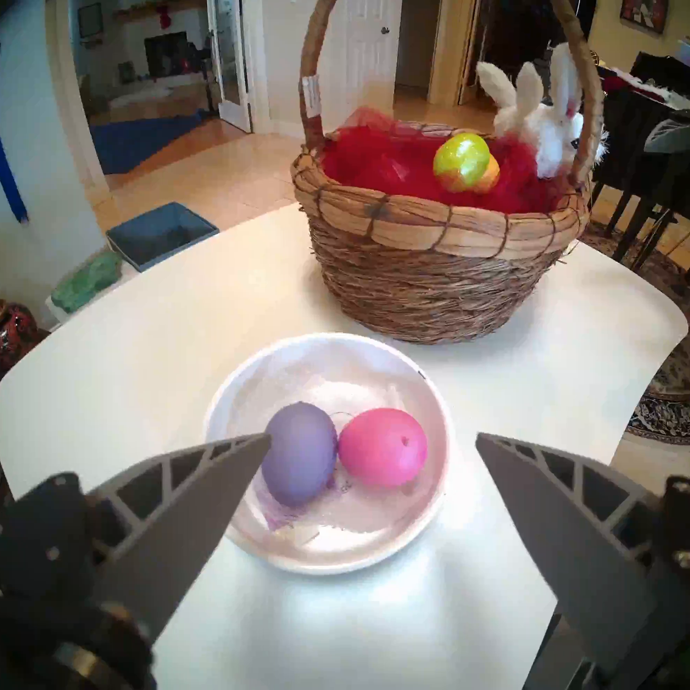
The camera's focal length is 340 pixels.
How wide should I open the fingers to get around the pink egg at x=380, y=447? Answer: 0.046 m
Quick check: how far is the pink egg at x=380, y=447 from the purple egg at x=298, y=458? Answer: 0.042 m
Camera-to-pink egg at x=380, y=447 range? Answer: 0.161 m
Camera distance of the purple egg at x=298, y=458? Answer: 0.166 m
